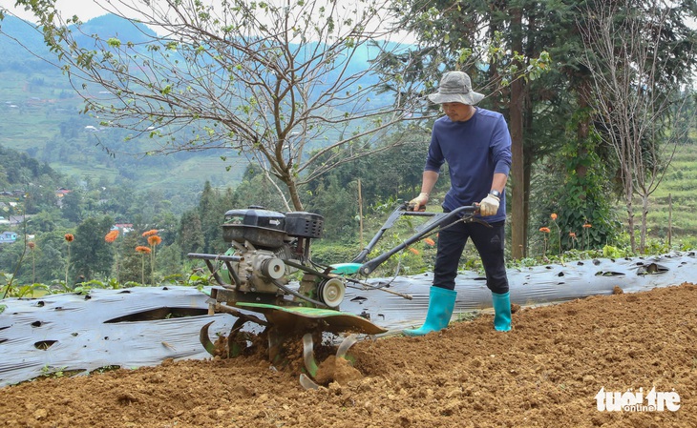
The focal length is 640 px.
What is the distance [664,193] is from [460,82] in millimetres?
30150

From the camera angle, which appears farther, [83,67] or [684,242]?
[684,242]

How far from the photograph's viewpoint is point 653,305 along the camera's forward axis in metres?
5.45

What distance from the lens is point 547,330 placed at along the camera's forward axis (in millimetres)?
4684

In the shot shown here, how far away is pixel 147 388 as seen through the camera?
328 centimetres

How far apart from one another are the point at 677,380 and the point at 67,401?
117 inches

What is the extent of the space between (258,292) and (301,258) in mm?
364

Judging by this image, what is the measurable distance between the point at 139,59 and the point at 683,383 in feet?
17.0

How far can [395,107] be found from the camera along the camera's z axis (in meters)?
6.50

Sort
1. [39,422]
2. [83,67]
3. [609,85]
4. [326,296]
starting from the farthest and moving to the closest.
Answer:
1. [609,85]
2. [83,67]
3. [326,296]
4. [39,422]

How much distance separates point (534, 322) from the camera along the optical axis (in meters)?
4.97

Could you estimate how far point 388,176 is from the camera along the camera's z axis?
64.6ft

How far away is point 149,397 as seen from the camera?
10.3 feet

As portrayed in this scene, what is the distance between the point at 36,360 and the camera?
386 centimetres

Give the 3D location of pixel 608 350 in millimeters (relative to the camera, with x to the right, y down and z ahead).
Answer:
(1571, 825, 3871)

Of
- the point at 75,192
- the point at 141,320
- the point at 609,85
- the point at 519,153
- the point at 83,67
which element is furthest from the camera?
the point at 75,192

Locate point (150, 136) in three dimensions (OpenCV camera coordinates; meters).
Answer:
(-1.86, -0.72, 6.01)

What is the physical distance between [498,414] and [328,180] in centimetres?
1708

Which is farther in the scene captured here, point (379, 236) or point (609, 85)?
point (609, 85)

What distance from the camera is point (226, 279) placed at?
4.21m

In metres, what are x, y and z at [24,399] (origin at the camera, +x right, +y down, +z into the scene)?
(-1.63, 0.94, 3.23)

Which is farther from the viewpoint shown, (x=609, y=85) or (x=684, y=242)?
(x=684, y=242)

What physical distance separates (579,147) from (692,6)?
10.5 feet
